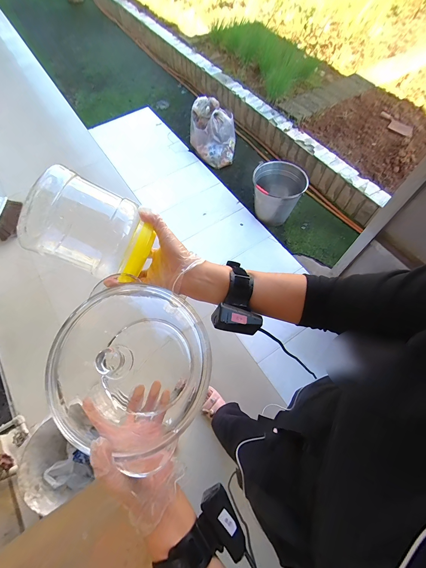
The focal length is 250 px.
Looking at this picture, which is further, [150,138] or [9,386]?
[150,138]

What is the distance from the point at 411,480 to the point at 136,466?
27.0cm

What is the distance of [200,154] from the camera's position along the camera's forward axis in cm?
183.0

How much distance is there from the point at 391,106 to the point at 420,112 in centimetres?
35.1

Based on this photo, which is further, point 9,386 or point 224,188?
point 224,188

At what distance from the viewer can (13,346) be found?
1309mm

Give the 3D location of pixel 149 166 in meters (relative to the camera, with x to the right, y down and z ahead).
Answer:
(-0.474, -0.876, 1.902)

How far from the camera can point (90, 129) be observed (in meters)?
2.01

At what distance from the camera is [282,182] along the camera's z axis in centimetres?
157.1

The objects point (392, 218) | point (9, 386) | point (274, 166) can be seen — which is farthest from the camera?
point (274, 166)

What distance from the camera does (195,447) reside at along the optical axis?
106.6 centimetres

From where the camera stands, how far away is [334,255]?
5.078 feet

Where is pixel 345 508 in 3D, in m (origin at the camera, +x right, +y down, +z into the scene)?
(0.119, 0.201, 0.228)

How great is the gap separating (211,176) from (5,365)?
164.6 centimetres

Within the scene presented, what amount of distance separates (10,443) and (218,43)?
2.98 m

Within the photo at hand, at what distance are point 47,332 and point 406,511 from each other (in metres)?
1.55

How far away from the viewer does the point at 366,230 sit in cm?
108.1

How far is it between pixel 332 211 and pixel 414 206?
75.0cm

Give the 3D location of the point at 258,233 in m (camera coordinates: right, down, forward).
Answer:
(0.289, -0.319, 1.619)

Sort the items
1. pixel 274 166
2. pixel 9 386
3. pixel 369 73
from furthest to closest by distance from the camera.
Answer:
pixel 369 73
pixel 274 166
pixel 9 386

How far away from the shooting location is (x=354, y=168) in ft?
5.34

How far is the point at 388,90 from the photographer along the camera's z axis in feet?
6.59

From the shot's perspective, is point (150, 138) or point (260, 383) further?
point (150, 138)
